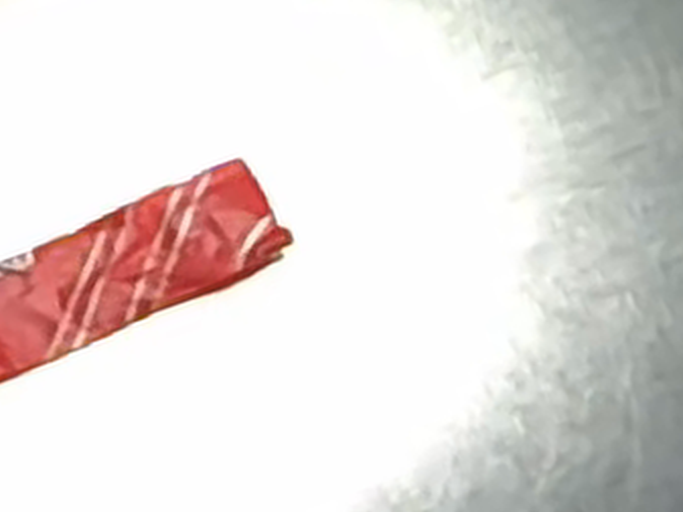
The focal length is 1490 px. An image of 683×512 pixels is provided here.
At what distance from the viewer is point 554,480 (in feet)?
0.59

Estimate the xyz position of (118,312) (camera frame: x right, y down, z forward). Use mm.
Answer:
(-27, 7, 178)

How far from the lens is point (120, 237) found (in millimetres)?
180

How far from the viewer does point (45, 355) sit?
0.576ft

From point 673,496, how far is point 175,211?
0.07 meters

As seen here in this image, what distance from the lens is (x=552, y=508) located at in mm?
180

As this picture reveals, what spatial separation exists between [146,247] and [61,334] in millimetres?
15

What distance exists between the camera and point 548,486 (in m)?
0.18

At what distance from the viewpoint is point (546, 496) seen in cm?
18.0

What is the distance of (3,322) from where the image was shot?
6.90 inches

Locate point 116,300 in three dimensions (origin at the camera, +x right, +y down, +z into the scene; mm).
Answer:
(-27, 5, 179)

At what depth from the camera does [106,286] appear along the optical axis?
7.02 inches

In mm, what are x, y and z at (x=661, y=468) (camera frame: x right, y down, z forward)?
(37, 25, 182)

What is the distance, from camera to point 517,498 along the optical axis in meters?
0.18
